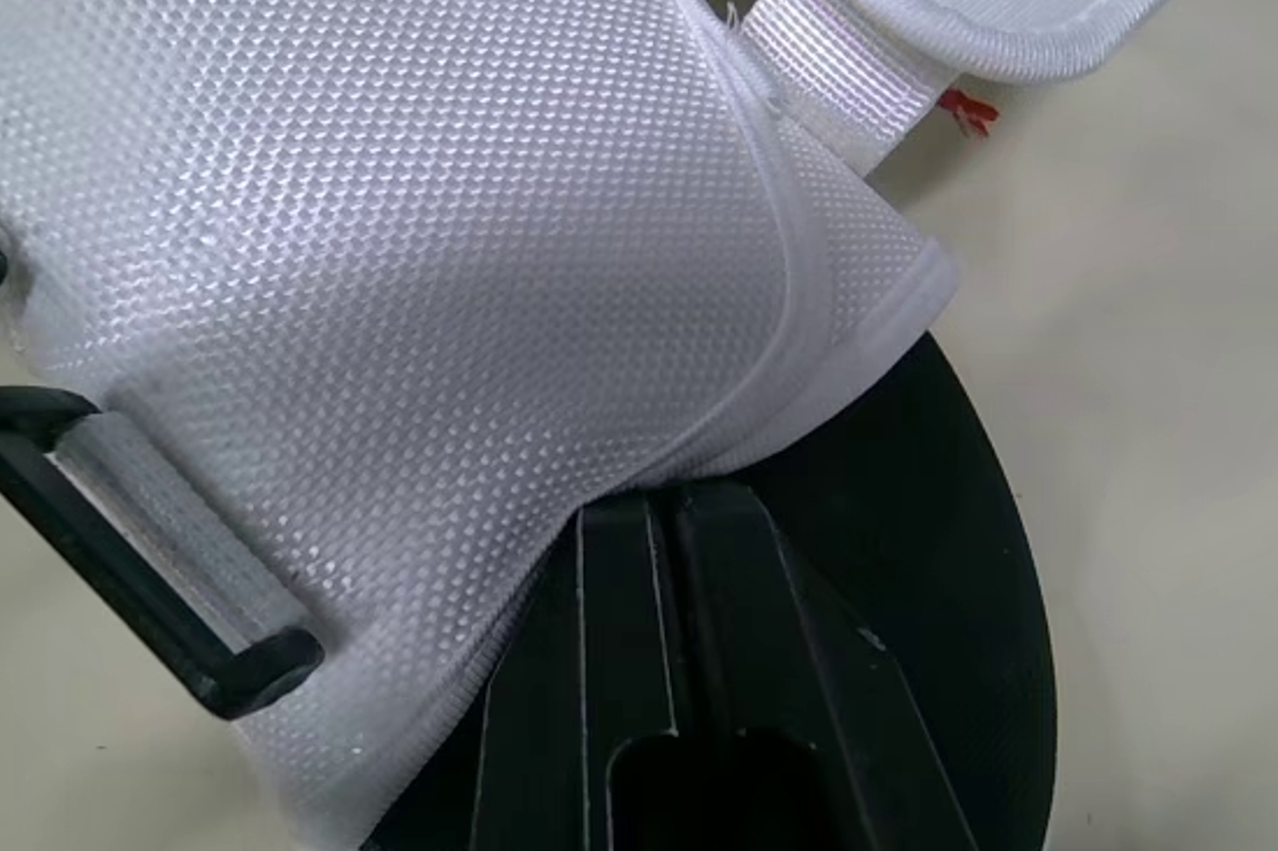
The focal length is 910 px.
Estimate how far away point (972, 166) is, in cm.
16.3
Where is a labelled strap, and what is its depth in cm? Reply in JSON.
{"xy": [856, 84], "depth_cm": 10.9}
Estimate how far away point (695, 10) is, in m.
0.097
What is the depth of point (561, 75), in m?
0.085
